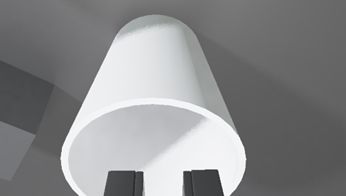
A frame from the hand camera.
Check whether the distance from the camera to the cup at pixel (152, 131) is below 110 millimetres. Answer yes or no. no
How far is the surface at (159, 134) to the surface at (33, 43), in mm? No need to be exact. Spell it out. ninety-eight millimetres
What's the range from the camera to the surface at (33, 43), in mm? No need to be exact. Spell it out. two hundred thirty-three millimetres
